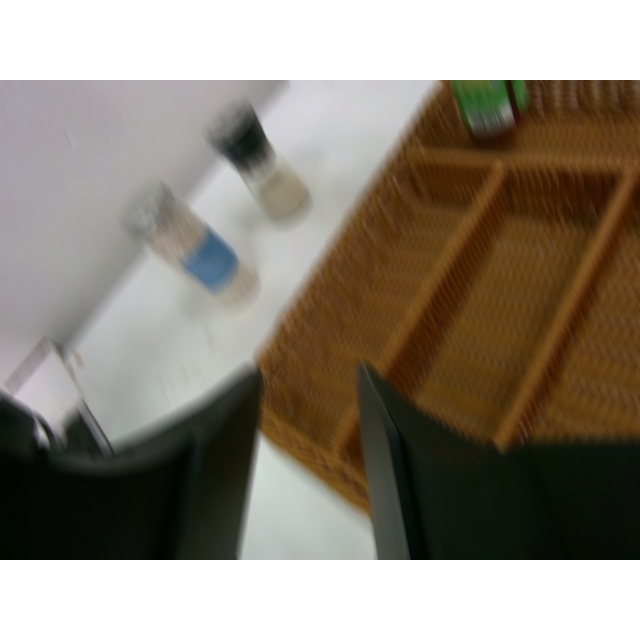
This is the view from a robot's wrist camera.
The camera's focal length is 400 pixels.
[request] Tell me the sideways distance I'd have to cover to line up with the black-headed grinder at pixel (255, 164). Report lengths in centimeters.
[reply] 6.6 cm left
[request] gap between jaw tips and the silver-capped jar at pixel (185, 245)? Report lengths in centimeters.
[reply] 28.7 cm
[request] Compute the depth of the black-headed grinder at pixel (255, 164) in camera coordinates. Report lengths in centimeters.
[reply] 43.2 cm
